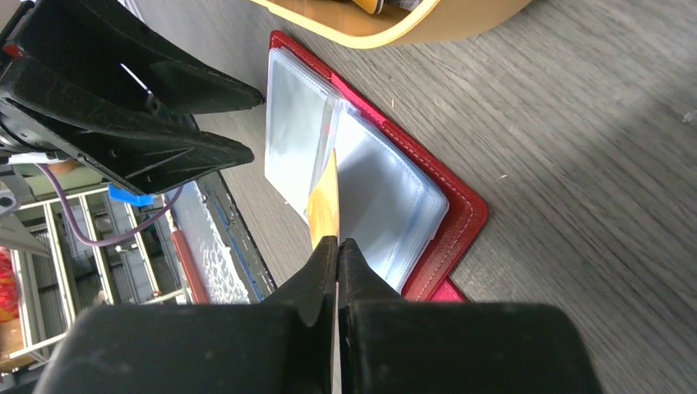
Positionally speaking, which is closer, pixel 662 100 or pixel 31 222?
pixel 662 100

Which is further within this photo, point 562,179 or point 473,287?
point 473,287

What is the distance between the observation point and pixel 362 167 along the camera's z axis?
161 millimetres

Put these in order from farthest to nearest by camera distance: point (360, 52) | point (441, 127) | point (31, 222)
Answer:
point (31, 222)
point (360, 52)
point (441, 127)

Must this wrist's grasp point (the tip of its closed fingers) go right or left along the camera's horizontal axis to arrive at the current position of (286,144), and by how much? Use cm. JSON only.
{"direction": "left", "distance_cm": 3.2}

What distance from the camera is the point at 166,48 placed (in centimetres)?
22.2

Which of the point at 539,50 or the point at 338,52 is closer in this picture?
the point at 539,50

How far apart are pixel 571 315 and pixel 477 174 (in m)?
0.05

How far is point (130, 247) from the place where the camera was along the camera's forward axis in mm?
3765

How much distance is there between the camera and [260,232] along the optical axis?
35.1 centimetres

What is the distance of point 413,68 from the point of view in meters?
0.13

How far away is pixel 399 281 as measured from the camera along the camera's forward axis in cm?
15.2

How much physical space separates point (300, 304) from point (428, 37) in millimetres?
70

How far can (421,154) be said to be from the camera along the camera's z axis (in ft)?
0.45

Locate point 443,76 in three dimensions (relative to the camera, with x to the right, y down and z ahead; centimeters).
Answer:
(3.4, -4.3, 12.3)

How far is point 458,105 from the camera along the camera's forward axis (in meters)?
0.12

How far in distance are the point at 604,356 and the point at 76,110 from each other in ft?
0.80

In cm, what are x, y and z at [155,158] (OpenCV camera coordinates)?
(-12.1, -2.7, 22.7)

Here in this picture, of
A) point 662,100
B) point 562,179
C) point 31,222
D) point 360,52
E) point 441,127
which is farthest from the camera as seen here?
point 31,222

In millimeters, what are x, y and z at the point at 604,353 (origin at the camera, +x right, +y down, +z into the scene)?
(76, 44, 102)

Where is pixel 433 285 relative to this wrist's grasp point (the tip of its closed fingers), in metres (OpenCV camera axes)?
(0.040, 0.016, -0.004)

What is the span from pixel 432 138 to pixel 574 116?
0.164 ft

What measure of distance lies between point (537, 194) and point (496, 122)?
25 millimetres

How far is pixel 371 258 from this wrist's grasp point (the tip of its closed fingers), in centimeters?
2.6

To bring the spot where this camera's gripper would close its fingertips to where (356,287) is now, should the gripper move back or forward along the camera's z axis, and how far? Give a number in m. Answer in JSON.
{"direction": "back", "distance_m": 0.060}

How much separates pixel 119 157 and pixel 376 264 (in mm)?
174

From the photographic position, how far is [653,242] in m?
0.09
